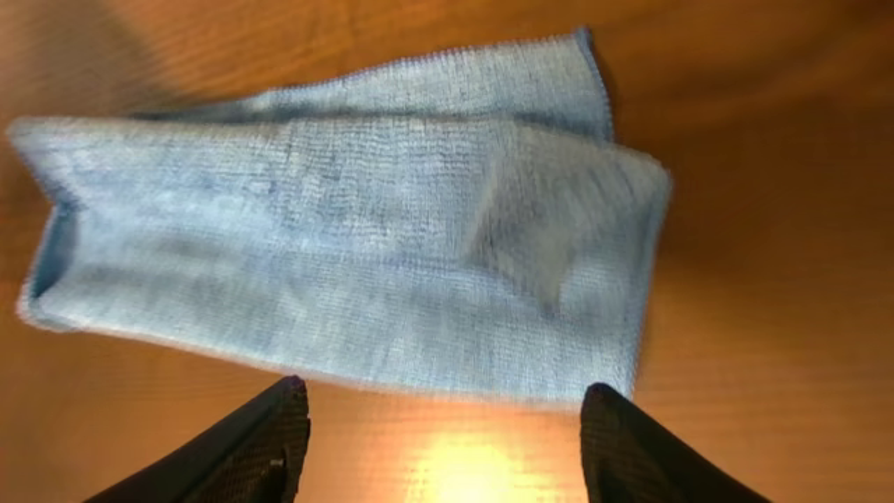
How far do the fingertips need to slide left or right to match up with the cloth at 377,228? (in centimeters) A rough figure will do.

3 left

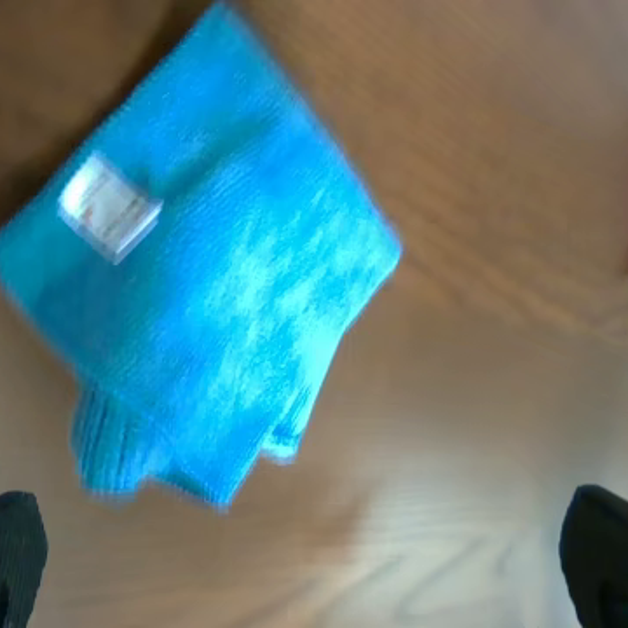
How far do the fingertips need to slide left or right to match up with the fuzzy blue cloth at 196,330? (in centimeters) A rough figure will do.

3 left

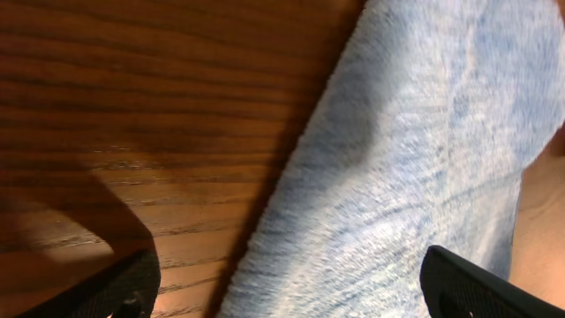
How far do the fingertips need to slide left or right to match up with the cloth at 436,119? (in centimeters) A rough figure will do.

9 right

